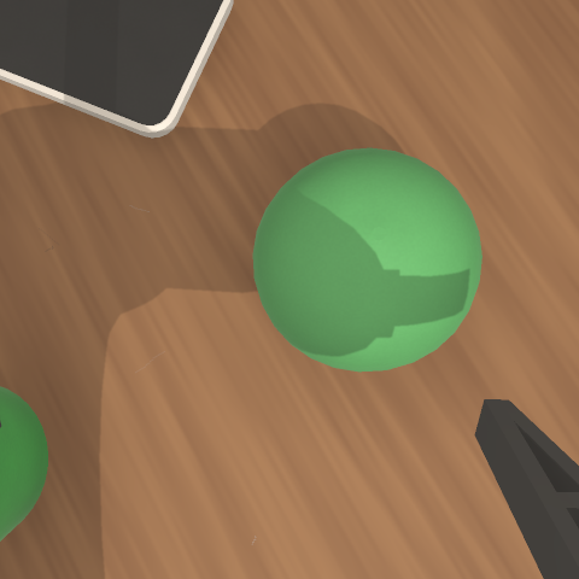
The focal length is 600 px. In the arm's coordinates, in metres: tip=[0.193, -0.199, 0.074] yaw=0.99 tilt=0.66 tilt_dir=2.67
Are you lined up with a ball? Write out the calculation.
Ball: at (367, 259)
Spot straight below the gripper: (263, 399)
Error right in the image ~ 0.028 m
Error up in the image ~ 0.036 m
Image right, in the arm's axes = (cos(yaw), sin(yaw)) = (cos(0.99), sin(0.99)) = (0.549, 0.836)
Image up, in the arm's axes = (-sin(yaw), cos(yaw)) = (-0.836, 0.549)
Move = error right * image right + error up * image up = 0.028 * (0.549, 0.836) + 0.036 * (-0.836, 0.549) = (-0.015, 0.043) m
New position = tip + move = (0.193, -0.199) + (-0.015, 0.043) = (0.178, -0.156) m
Distance to move = sqrt((-0.015)**2 + 0.043**2) = 0.046 m
Lined up (within 0.02 m)? 0.046 >= 0.02, so no
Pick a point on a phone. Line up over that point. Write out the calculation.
Phone: at (71, 48)
Spot straight below the gripper: (263, 399)
Error right in the image ~ -0.075 m
Error up in the image ~ 0.131 m
Image right, in the arm's axes = (cos(yaw), sin(yaw)) = (cos(0.99), sin(0.99)) = (0.549, 0.836)
Image up, in the arm's axes = (-sin(yaw), cos(yaw)) = (-0.836, 0.549)
Move = error right * image right + error up * image up = -0.075 * (0.549, 0.836) + 0.131 * (-0.836, 0.549) = (-0.151, 0.009) m
New position = tip + move = (0.193, -0.199) + (-0.151, 0.009) = (0.042, -0.190) m
Distance to move = sqrt((-0.151)**2 + 0.009**2) = 0.151 m
Lined up already (within 0.02 m)? 0.151 >= 0.02, so no
